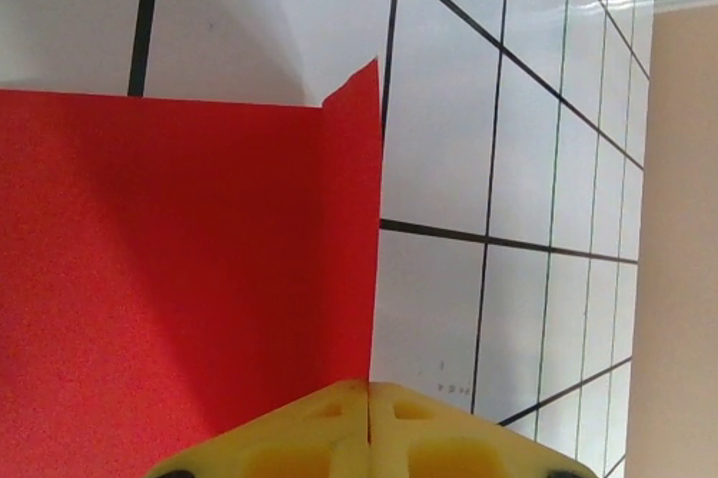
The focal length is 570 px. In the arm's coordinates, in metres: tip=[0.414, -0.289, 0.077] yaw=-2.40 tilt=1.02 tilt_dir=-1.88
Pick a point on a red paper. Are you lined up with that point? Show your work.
Red paper: pixel (170, 252)
Where the gripper would land if lowered vertically: (135, 349)
Error right in the picture ≈ 0.009 m
Error up in the picture ≈ 0.022 m
Picture right, in the arm's axes = (cos(yaw), sin(yaw)) = (cos(-2.40), sin(-2.40)) = (-0.737, -0.675)
Picture up, in the arm's axes = (-sin(yaw), cos(yaw)) = (0.675, -0.737)
Move = error right × picture right + error up × picture up = 0.009 × (-0.737, -0.675) + 0.022 × (0.675, -0.737) = (0.008, -0.022) m
New position = tip + move = (0.414, -0.289) + (0.008, -0.022) = (0.422, -0.311) m
Distance to move = √(0.008² + (-0.022)²) = 0.023 m
Lined up (within 0.02 m)? 0.023 ≥ 0.02, so no
